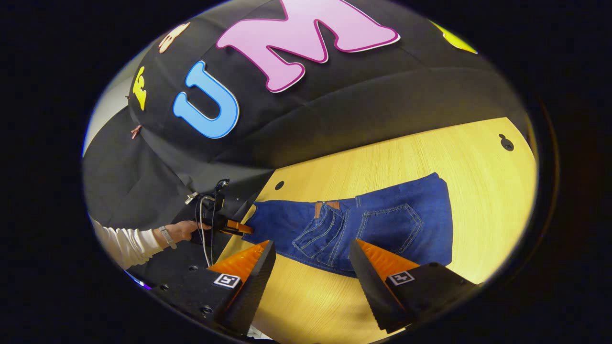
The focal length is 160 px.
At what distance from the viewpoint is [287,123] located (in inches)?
17.58

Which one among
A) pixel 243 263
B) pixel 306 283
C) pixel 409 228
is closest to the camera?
pixel 243 263

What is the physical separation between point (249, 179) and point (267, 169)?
0.478 ft

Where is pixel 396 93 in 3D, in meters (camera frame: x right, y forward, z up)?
(0.214, 0.269, 0.221)

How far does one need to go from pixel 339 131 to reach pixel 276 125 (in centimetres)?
19.9

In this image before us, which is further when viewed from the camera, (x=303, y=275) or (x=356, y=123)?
(x=356, y=123)

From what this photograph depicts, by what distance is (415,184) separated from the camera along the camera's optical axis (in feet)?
0.776

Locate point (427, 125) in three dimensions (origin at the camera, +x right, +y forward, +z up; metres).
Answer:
(0.334, 0.305, 0.158)

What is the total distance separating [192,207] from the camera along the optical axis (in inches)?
29.62

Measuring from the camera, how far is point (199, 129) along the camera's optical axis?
0.516 metres

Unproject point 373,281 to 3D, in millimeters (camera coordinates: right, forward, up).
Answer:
(43, 69, -77)

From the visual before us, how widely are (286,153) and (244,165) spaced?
0.263m

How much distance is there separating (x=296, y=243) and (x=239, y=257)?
0.193 metres

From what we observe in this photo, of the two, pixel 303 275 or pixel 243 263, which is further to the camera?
pixel 303 275

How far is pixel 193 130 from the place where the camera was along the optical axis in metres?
0.530

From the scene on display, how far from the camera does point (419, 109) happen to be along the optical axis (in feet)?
0.914

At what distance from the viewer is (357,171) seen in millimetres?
423

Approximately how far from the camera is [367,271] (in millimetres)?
84

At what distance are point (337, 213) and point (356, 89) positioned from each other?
0.323 m

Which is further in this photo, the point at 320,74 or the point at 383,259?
the point at 320,74

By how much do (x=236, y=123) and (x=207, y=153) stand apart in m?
0.338

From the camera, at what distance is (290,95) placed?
0.353 m

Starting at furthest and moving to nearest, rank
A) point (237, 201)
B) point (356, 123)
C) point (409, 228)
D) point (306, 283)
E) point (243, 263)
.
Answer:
1. point (237, 201)
2. point (356, 123)
3. point (306, 283)
4. point (409, 228)
5. point (243, 263)
